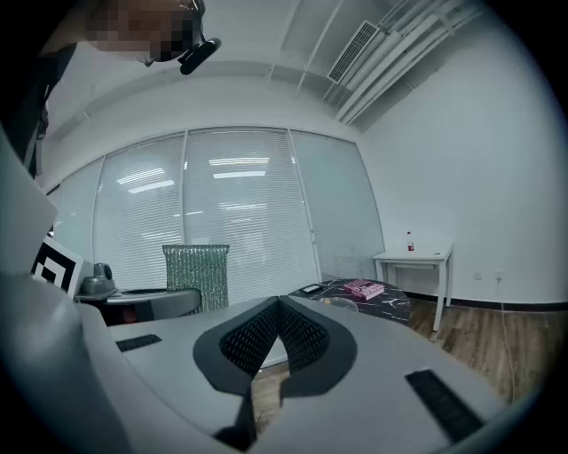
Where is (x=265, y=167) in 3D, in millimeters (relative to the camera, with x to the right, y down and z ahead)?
(-161, -592, 1199)

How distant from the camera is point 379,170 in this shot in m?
1.545

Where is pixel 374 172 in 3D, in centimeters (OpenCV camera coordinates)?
(132.6, -81.6, 160.9)

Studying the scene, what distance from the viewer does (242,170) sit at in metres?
1.130

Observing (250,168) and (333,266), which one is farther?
(333,266)

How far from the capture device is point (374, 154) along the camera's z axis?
1.587m

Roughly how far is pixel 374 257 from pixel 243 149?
1.906m

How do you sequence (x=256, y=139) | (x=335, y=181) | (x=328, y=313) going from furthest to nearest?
(x=335, y=181) → (x=256, y=139) → (x=328, y=313)

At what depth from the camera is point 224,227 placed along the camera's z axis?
3.344ft

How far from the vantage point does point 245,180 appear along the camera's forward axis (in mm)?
1124

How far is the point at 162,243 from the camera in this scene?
84.4 cm

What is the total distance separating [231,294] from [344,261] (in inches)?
45.28

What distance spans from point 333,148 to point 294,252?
1.402 m

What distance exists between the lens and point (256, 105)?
4.163 ft

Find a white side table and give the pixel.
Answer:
[416, 262]

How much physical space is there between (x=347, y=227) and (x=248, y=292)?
118.2cm

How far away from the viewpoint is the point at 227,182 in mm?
1078

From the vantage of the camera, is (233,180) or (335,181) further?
(335,181)
